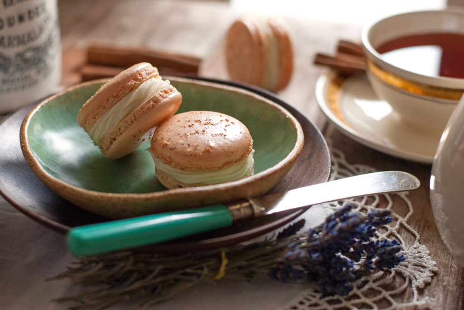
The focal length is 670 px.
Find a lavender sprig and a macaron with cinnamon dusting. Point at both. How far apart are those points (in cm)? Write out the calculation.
Lavender sprig: pixel (269, 257), depth ≈ 29.5 cm
Macaron with cinnamon dusting: pixel (201, 150), depth ≈ 30.9 cm
Offset across the image ≈ 5.6 cm
Depth offset = 30.9 - 29.5 = 1.4 cm
Straight-line distance = √(offset across the image² + depth offset²) = √(5.6² + 1.4²) = 5.8 cm
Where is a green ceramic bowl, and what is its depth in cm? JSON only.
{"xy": [136, 168], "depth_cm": 34.8}
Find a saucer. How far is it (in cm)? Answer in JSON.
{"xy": [372, 118], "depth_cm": 41.9}
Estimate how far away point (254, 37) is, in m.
0.451
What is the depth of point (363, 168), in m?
0.380
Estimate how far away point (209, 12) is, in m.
0.627
